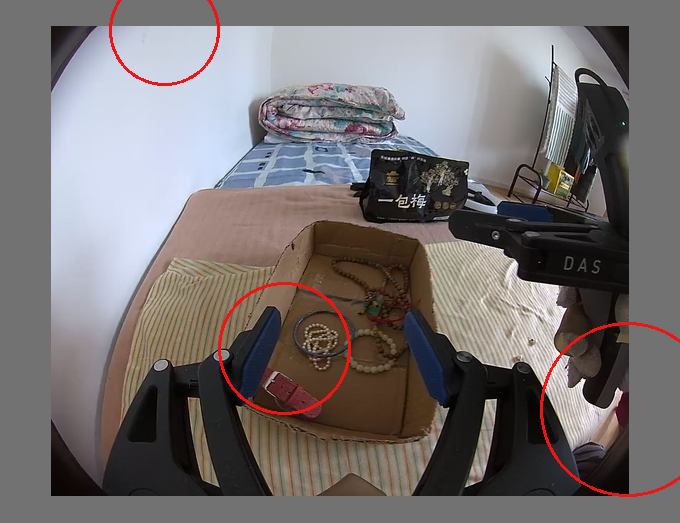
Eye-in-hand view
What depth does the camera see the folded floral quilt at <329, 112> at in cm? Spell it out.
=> Ninety-four centimetres.
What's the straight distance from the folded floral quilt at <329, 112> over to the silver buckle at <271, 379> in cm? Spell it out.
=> One hundred thirteen centimetres.
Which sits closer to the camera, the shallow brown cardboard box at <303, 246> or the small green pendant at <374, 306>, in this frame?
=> The small green pendant.
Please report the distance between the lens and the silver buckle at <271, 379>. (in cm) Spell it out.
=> Fifteen centimetres.
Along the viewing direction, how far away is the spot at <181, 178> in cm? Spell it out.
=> Forty-one centimetres.
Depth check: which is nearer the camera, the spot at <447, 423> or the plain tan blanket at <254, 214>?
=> The spot at <447, 423>.
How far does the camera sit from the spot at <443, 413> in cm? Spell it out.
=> Eighteen centimetres.
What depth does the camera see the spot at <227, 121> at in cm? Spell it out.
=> Sixty-three centimetres.
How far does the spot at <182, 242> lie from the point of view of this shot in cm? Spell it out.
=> Thirty-five centimetres.
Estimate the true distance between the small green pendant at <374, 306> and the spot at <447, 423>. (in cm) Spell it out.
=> Twenty-two centimetres.
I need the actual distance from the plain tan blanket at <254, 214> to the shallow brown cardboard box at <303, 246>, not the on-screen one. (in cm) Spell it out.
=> Twenty centimetres.
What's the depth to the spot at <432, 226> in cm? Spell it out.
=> Forty-six centimetres.
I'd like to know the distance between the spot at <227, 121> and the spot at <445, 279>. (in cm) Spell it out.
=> Eighty-four centimetres.
